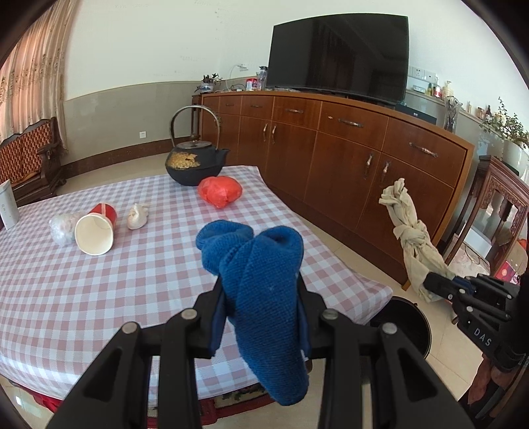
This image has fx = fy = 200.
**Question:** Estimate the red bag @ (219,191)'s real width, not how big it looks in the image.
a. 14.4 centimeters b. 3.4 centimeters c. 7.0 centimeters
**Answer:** c. 7.0 centimeters

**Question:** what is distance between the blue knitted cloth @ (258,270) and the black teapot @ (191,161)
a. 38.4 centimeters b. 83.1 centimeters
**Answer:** a. 38.4 centimeters

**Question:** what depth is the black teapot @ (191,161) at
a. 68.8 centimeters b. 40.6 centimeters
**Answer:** b. 40.6 centimeters

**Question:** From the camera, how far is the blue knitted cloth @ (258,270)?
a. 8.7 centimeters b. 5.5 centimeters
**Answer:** a. 8.7 centimeters

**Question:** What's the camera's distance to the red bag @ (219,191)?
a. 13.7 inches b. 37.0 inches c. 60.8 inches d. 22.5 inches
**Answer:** a. 13.7 inches

